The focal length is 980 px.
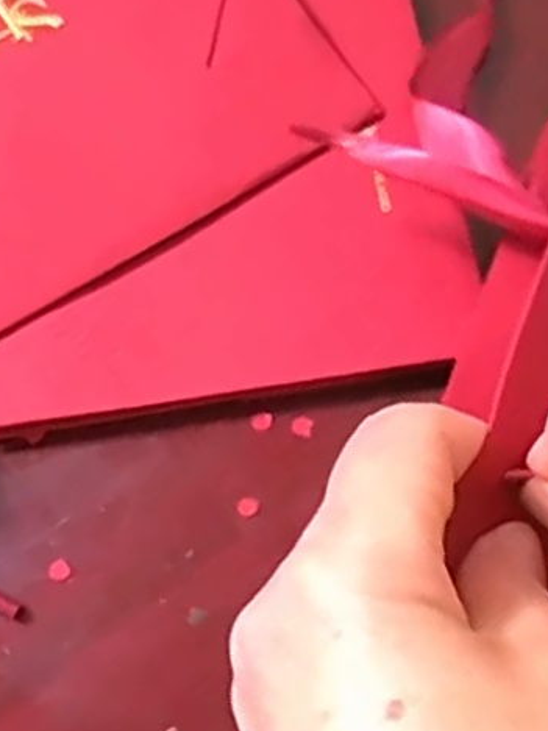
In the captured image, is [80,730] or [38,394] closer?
[80,730]

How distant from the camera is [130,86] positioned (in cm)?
29.3

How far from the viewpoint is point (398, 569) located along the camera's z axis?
163 mm

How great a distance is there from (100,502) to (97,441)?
0.055 ft

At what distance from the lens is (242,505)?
257mm

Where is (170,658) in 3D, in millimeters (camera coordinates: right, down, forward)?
(-26, 74, 241)

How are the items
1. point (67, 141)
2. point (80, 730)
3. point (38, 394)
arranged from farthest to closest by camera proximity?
point (67, 141) → point (38, 394) → point (80, 730)

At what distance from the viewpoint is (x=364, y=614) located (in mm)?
158

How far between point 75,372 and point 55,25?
112 millimetres

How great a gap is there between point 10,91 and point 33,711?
0.173 meters

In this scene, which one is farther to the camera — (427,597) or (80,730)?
(80,730)

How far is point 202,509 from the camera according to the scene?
25.7cm

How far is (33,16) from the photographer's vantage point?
311 mm

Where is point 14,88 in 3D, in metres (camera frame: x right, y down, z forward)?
(-0.072, -0.077, 0.298)

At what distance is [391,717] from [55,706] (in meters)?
0.117

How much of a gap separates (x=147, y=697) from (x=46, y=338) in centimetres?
9.7

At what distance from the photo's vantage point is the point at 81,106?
0.292 meters

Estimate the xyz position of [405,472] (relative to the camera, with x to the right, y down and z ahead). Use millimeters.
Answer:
(24, 20, 177)

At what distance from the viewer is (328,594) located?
0.163 metres

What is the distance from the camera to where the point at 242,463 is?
0.261m

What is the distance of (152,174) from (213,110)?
0.026 m

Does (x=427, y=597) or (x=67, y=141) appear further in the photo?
(x=67, y=141)

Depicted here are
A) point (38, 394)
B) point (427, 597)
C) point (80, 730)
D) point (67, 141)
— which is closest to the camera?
point (427, 597)
